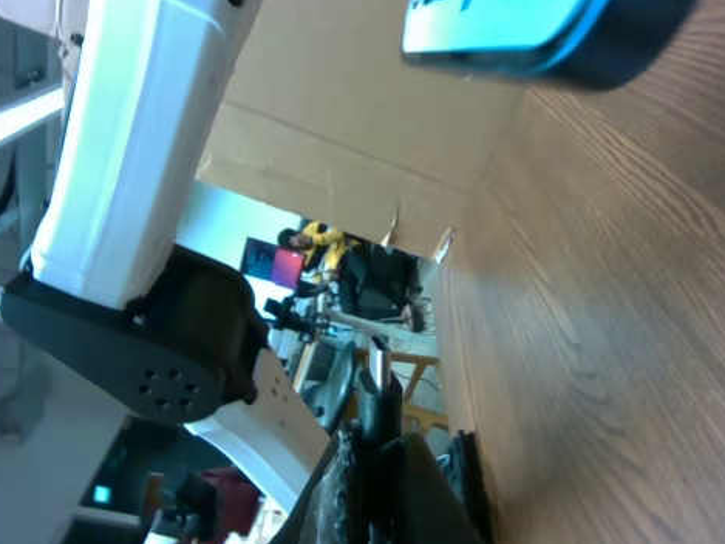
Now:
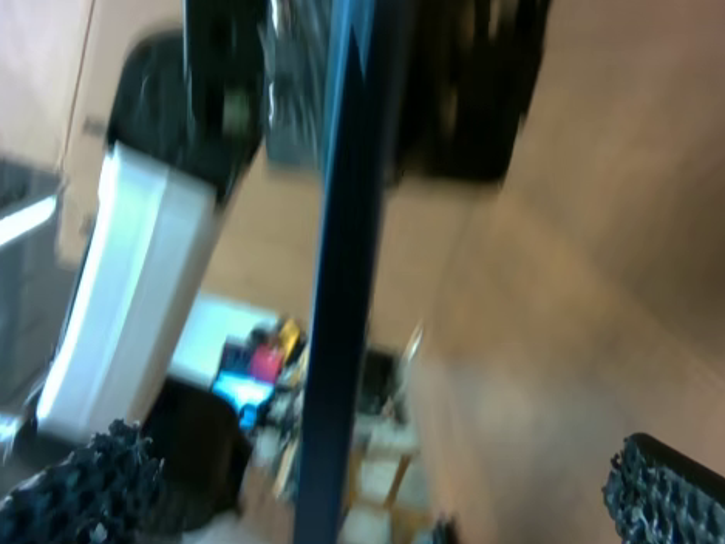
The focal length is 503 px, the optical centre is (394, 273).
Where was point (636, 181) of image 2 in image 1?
out of view
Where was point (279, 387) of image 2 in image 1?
[302, 283]
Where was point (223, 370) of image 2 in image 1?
[245, 266]
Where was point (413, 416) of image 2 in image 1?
[434, 325]
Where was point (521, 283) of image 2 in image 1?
[572, 186]
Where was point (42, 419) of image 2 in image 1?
moved
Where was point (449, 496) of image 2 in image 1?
[468, 411]
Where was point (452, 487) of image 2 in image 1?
[473, 400]
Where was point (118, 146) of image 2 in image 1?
moved
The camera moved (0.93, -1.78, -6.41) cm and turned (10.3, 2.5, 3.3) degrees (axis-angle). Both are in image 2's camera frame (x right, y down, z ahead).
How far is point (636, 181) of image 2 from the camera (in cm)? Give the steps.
Match in image 1: out of view, so can't triangulate
Depth by eye ≈ 46.4 cm
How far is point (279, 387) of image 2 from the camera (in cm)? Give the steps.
Match in image 1: (302, 283)
Lens distortion: small
Without the rotation = (302, 283) rotated by (-10.3, -2.5, -3.3) degrees = (280, 381)
Shift in y = 381 − 387 = -6 px, too small to triangulate
Depth by eye ≈ 316.6 cm
